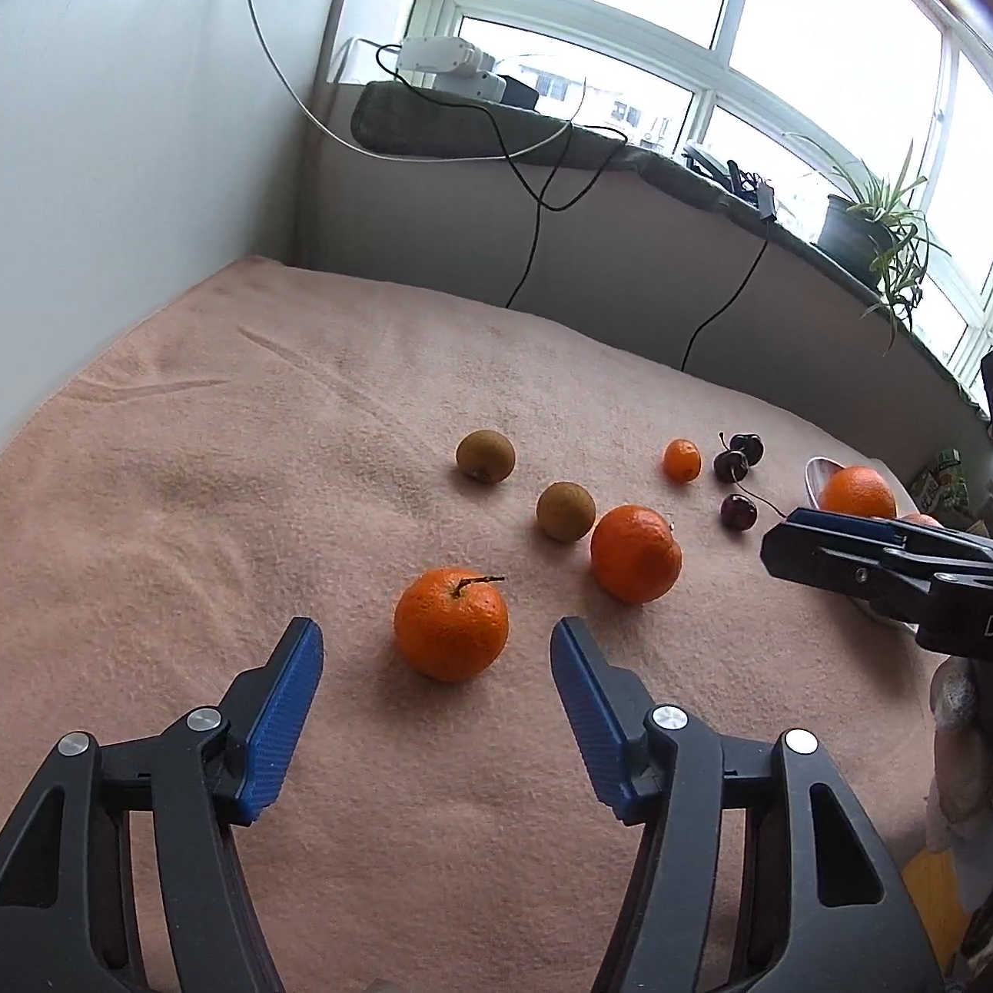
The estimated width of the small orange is 3.7 centimeters.
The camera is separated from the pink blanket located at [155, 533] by 16.4 centimeters.
